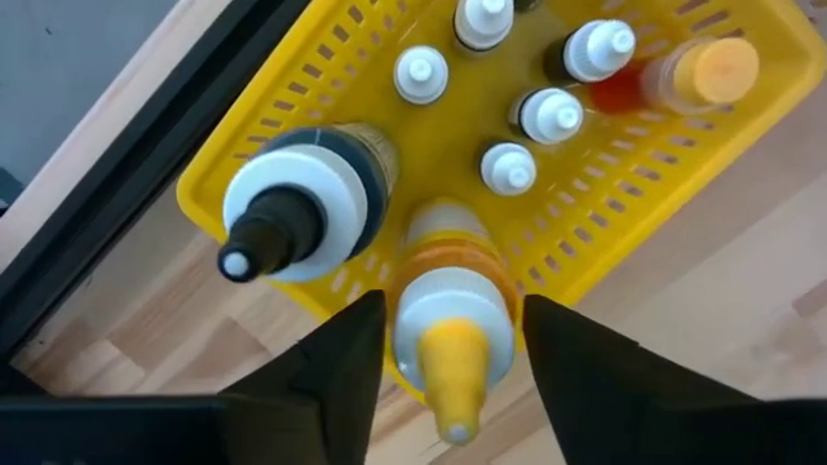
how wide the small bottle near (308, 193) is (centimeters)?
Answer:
Maybe 3.5 cm.
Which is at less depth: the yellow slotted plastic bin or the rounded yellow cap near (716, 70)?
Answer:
I'd say the rounded yellow cap.
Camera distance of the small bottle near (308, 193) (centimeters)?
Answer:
The small bottle near (308, 193) sits about 8.0 cm away.
